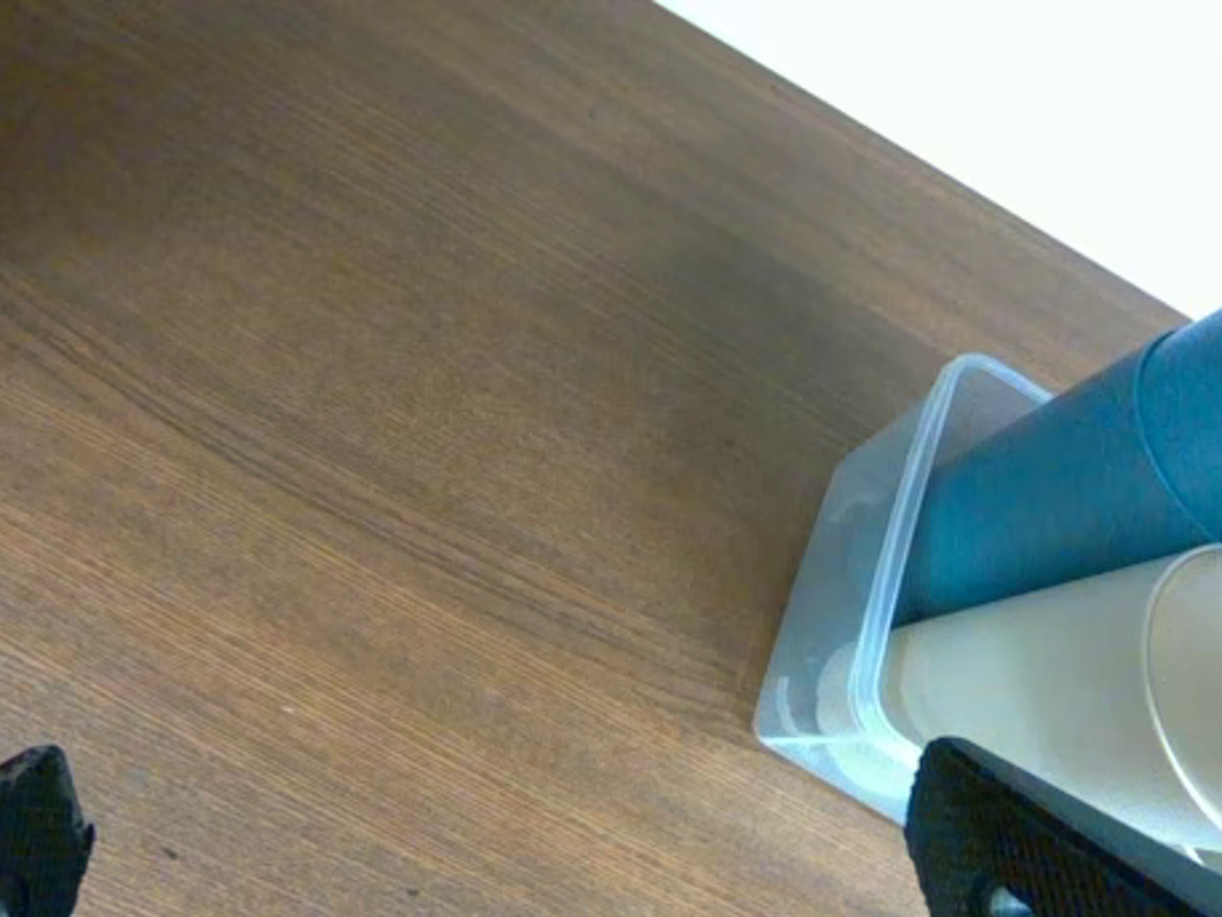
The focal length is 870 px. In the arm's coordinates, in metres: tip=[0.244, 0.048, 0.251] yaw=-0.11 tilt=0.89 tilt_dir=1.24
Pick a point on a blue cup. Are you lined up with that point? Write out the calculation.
Blue cup: at (1188, 453)
Where the gripper would land if lowered vertically: (316, 832)
Gap right in the picture ≈ 0.241 m
Gap up in the picture ≈ 0.109 m
Picture right, in the arm's axes = (cos(yaw), sin(yaw)) = (cos(-0.11), sin(-0.11)) = (0.994, -0.110)
Picture up, in the arm's axes = (-sin(yaw), cos(yaw)) = (0.110, 0.994)
Move = gap right * picture right + gap up * picture up = 0.241 * (0.994, -0.110) + 0.109 * (0.110, 0.994) = (0.252, 0.082) m
Target = tip + move = (0.244, 0.048) + (0.252, 0.082) = (0.496, 0.130) m
Length of the move = sqrt(0.252^2 + 0.082^2) = 0.265 m
Lined up (within 0.02 m)? 0.265 >= 0.02, so no
